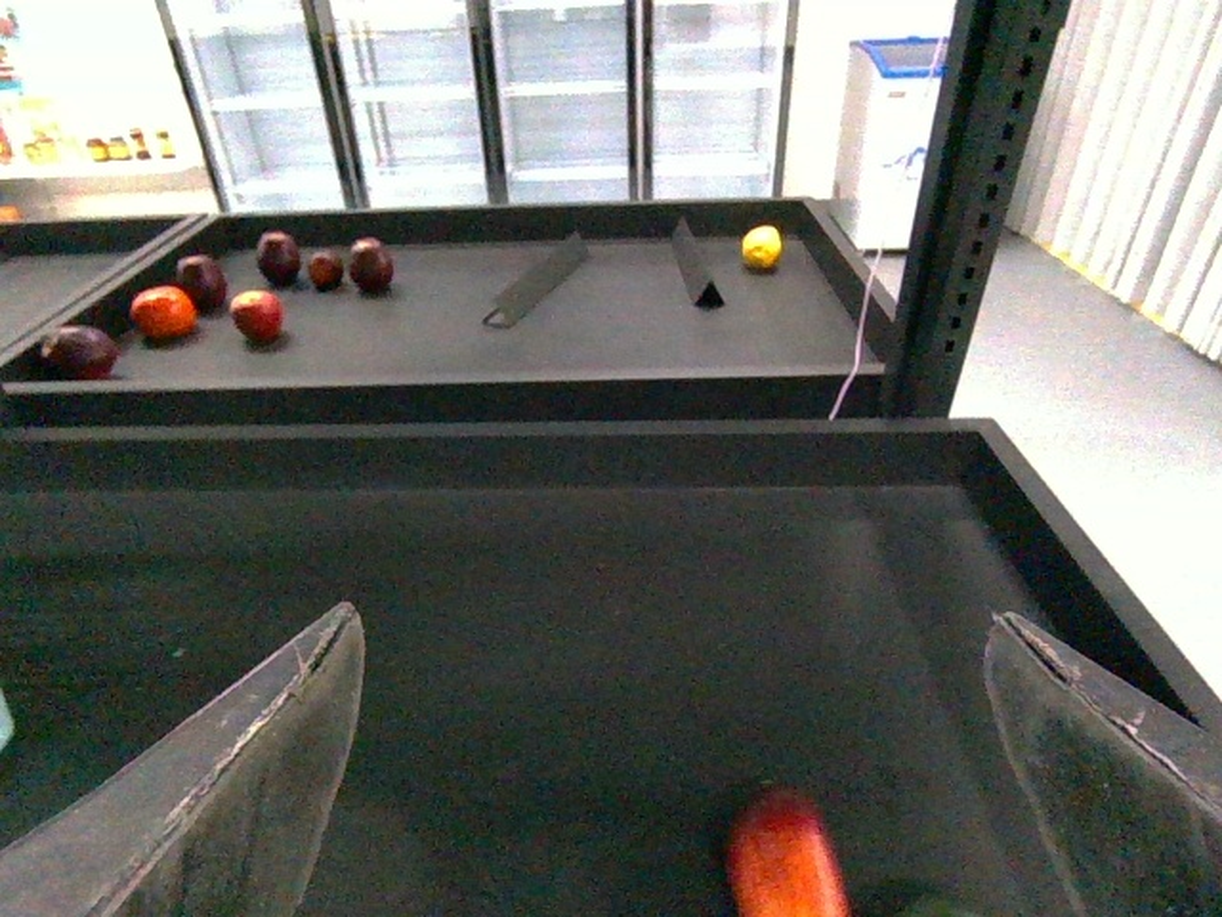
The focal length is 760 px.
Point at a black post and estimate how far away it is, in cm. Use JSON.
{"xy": [1003, 39], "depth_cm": 58.9}
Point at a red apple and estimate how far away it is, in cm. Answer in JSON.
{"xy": [256, 310], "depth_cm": 109.1}
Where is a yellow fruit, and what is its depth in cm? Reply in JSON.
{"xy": [760, 243], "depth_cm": 130.3}
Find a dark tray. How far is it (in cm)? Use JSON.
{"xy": [638, 621], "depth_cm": 64.2}
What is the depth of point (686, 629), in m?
0.633
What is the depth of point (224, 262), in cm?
139.4
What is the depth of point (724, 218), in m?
1.466
